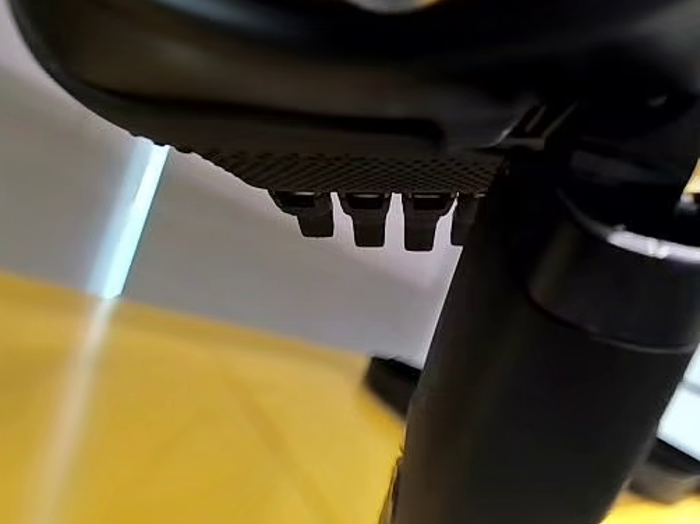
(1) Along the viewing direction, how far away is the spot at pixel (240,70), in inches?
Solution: 2 inches
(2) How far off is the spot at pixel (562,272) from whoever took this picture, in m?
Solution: 0.06 metres
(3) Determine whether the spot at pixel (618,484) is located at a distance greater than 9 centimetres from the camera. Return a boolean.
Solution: false
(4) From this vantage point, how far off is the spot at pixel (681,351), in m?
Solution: 0.05 metres
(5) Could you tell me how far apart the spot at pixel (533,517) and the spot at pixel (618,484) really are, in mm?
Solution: 16 millimetres
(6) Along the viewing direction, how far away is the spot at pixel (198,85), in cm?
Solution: 5 centimetres
